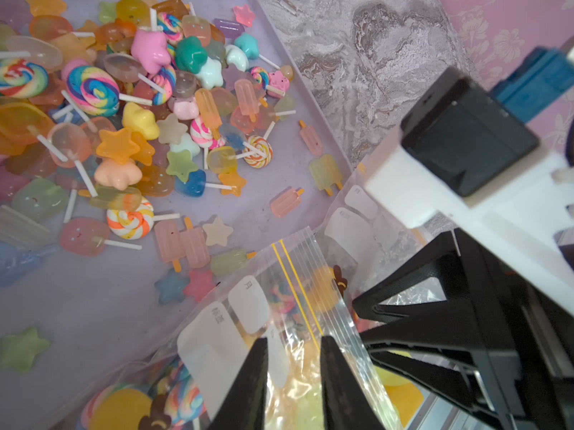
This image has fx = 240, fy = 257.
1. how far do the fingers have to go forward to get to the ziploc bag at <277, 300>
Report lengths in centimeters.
4.5 centimeters along the approach axis.
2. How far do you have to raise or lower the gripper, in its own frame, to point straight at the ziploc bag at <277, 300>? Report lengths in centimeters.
For the arm to point straight at the ziploc bag at <277, 300>, its up/down shift in the gripper's frame is 2.2 centimeters down.
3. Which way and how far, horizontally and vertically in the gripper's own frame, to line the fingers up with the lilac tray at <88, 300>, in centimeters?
Move the gripper 12.7 centimeters left and 2.4 centimeters down.
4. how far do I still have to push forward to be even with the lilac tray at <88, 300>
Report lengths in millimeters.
About 46 millimeters, forward only.
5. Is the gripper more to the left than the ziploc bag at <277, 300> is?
no
